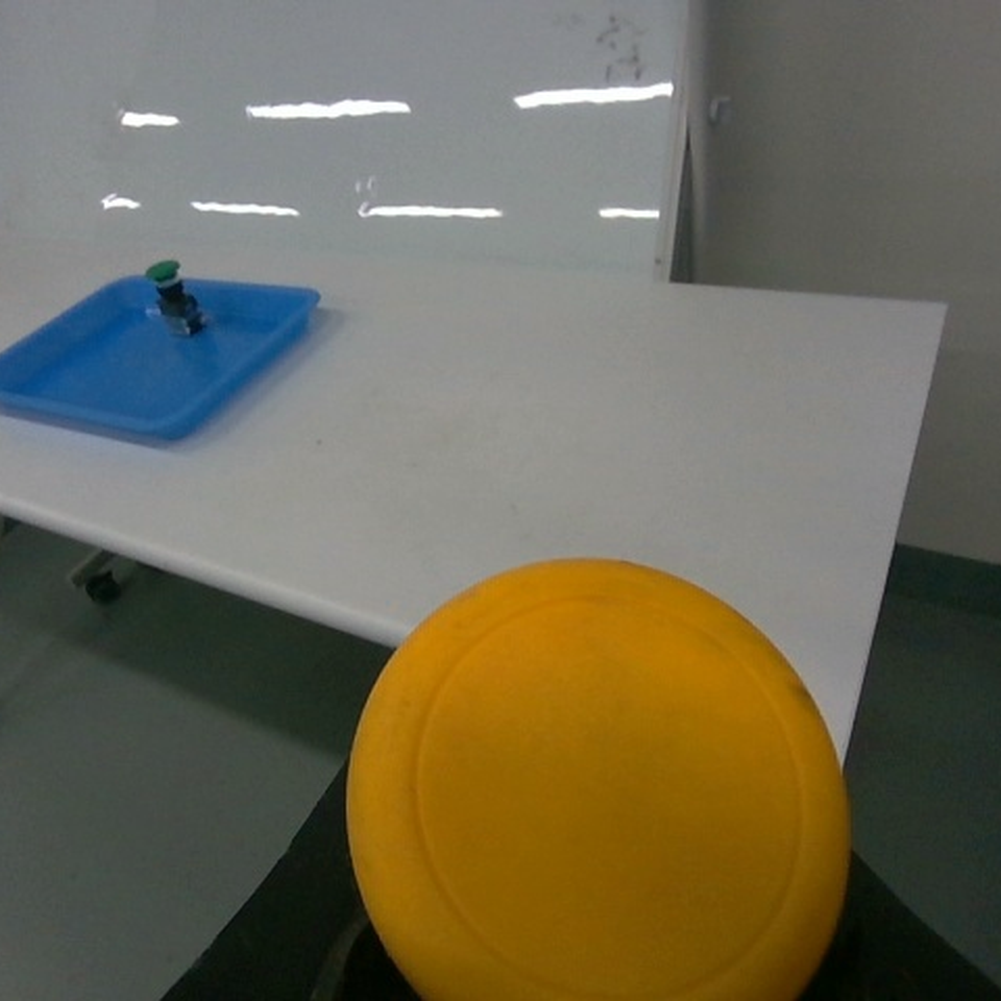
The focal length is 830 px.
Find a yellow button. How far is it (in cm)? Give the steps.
Pixel: (599, 783)
Edge pixels: (347, 779), (843, 779)
Size in pixels = 843 - 347 = 496 px
True size ≈ 4.0 cm
Distance from the camera = focal length × true size / size in pixels = 830 × 4.0 / 496 = 6.7 cm
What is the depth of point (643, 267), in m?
0.85
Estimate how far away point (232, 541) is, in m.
0.63
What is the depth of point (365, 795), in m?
0.07
